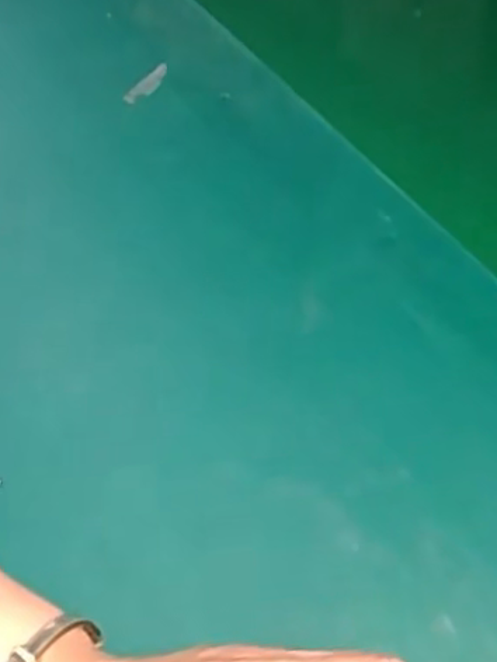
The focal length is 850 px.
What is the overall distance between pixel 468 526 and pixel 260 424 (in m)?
0.102

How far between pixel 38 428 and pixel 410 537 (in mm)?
182

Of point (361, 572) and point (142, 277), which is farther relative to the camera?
point (142, 277)

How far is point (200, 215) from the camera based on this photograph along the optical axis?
49.4 centimetres

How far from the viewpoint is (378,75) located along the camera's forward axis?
75.83 inches

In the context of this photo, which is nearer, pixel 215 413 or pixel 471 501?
pixel 471 501

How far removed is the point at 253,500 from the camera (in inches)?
14.54

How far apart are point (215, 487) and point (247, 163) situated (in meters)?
0.216

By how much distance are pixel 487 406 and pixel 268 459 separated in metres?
0.100

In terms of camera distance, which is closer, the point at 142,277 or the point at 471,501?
the point at 471,501

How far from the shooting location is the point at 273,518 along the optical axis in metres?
0.362

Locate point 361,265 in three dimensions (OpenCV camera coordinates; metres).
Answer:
(0.059, -0.034, 0.440)

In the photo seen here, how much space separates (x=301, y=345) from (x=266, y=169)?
0.136 m

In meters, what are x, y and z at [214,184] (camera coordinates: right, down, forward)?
(-0.021, -0.088, 0.506)

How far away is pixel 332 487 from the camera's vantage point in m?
0.365

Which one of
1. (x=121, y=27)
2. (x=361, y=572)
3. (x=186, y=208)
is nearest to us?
(x=361, y=572)

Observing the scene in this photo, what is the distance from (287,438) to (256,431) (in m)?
0.016

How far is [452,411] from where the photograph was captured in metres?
0.381

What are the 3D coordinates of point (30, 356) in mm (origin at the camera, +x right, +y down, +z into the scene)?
(-111, 12, 450)

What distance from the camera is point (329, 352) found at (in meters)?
0.411

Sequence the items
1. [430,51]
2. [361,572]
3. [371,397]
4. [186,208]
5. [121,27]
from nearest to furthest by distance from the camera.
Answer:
[361,572] < [371,397] < [186,208] < [121,27] < [430,51]

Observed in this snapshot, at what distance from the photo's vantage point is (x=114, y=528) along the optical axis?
0.373 meters

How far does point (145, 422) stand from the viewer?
0.409 meters
